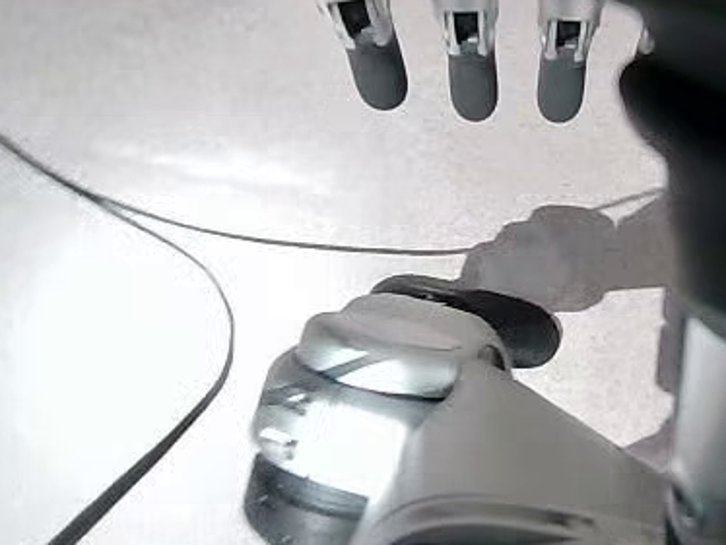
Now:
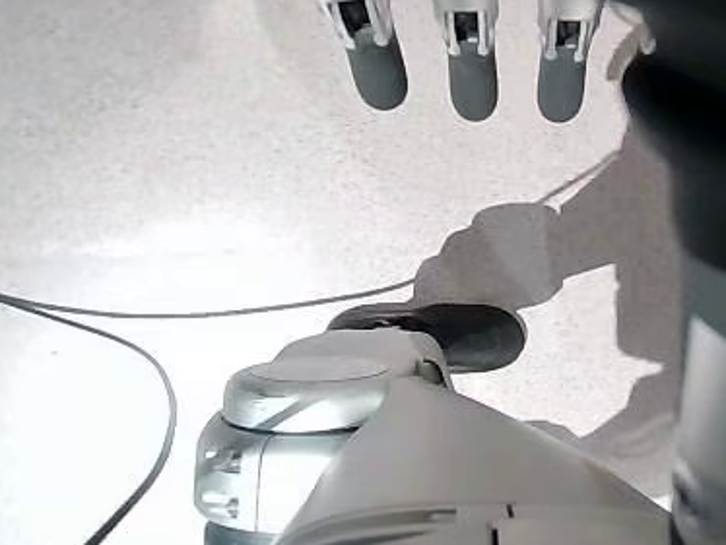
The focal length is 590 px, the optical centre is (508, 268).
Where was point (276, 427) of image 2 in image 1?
[343, 378]
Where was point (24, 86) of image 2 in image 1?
out of view
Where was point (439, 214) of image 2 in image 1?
[504, 202]
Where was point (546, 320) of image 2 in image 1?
[583, 331]
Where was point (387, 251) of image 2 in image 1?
[445, 226]
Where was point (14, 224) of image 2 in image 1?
[99, 119]
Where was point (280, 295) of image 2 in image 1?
[333, 246]
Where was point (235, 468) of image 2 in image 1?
[301, 410]
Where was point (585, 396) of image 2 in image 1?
[610, 414]
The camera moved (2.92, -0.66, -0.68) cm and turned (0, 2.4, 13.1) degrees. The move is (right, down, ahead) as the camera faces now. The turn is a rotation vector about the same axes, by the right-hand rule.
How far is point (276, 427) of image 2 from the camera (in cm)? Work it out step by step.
Match in image 1: (343, 378)
Lens distortion: small
Without the rotation = (343, 378) rotated by (0, -2.4, -13.1) degrees = (346, 417)
Shift in x = 346 - 276 = 70 px
Pixels from centre = 346 - 508 = -162 px
Depth = (focal length * move right - pixels from centre * move ahead) / shift = (590 * 2.92 - (-162) * (-0.68)) / 70 = (1722.8 - 110.16) / 70 = 1612.64 / 70 = 23.0 cm
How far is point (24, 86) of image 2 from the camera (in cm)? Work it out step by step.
Match in image 1: out of view, so can't triangulate
Estimated depth ≈ 59.3 cm
